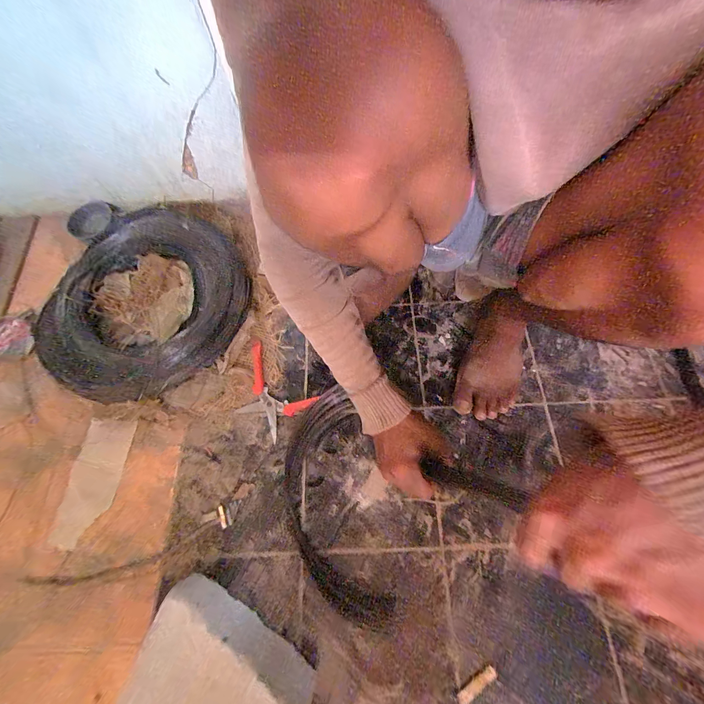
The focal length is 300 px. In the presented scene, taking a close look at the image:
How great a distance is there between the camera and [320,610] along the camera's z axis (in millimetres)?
398

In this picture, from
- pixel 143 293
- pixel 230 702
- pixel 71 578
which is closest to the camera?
pixel 230 702

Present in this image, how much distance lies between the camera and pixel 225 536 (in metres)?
0.43

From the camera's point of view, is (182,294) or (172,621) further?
(182,294)

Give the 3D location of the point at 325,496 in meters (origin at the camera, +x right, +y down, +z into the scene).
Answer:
(-0.040, 0.219, 0.451)

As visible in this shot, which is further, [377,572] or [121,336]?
[121,336]

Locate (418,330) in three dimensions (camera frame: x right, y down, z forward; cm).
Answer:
(12.3, -4.0, 54.9)

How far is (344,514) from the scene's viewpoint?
1.444 ft

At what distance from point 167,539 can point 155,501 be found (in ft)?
0.19

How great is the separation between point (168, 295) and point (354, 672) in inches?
24.52

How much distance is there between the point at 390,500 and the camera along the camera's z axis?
44.7 cm

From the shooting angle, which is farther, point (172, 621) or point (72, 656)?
point (72, 656)

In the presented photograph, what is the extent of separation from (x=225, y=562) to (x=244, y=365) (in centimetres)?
29.0

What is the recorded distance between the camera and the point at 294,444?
47.8 centimetres

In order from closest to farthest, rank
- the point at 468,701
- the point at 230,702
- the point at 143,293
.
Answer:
the point at 230,702 < the point at 468,701 < the point at 143,293

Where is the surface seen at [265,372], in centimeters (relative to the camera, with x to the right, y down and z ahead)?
(-15.0, 3.6, 51.7)

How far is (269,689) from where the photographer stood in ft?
1.05

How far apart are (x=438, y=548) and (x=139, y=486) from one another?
0.46 m

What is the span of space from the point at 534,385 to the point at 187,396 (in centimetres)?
58.4

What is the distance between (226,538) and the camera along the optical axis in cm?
42.9

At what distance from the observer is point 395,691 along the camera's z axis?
1.199 feet

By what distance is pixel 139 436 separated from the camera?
484 millimetres

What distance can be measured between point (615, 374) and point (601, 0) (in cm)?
52.4
